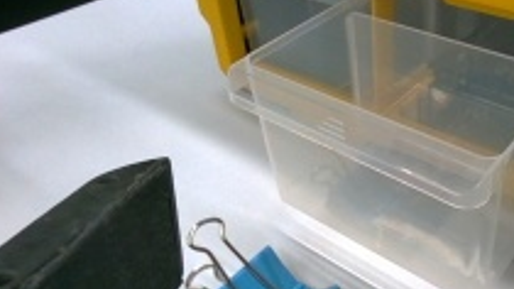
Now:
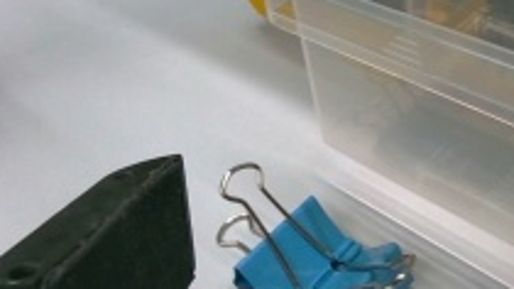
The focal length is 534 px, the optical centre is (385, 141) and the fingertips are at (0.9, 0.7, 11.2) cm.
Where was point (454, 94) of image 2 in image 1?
[371, 163]
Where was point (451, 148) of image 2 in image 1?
[395, 202]
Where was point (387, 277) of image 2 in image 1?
out of view
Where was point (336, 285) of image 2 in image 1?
out of view
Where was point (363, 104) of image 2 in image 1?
[318, 165]
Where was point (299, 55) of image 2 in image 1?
[259, 126]
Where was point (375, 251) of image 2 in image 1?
out of view
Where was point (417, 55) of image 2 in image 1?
[343, 132]
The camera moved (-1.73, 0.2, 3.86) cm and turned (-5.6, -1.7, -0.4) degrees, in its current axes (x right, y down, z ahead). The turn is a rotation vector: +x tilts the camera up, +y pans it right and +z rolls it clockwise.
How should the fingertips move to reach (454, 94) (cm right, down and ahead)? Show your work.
Same point in image 1: (371, 163)
Lens distortion: small
Without the rotation = (371, 163) rotated by (5.6, 1.7, 0.4) degrees = (387, 111)
Parallax in x = 387 − 454 = -67 px
Pixels from centre = 387 − 385 = 2 px
Depth = (focal length × move right − pixels from centre × move ahead) ÷ parallax = (534 × (-1.73) − 2 × 3.86) ÷ (-67) = (-923.82 − 7.72) ÷ (-67) = -931.54 ÷ (-67) = 13.9 cm
Right of the camera = (x − centre x) × depth ÷ focal length = (454 − 385) × 13.9 ÷ 534 = 1.8 cm
Down from the camera = (y − centre y) × depth ÷ focal length = (94 − 141) × 13.9 ÷ 534 = -1.2 cm
Offset = (right, down, depth) − fingertips = (1.8, -1.2, 13.9) − (0.9, 0.7, 11.2) = (0.9, -1.9, 2.7) cm
Between the fingers? no
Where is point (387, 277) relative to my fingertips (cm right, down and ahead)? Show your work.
Same point in image 1: out of view, so can't triangulate
Depth ≈ 19.1 cm
Right of the camera = (x − centre x) × depth ÷ focal length = (387 − 385) × 19.1 ÷ 534 = 0.1 cm
Down from the camera = (y − centre y) × depth ÷ focal length = (277 − 141) × 19.1 ÷ 534 = 4.9 cm
Offset = (right, down, depth) − fingertips = (0.1, 4.9, 19.1) − (0.9, 0.7, 11.2) = (-0.8, 4.2, 7.9) cm
Between the fingers? no
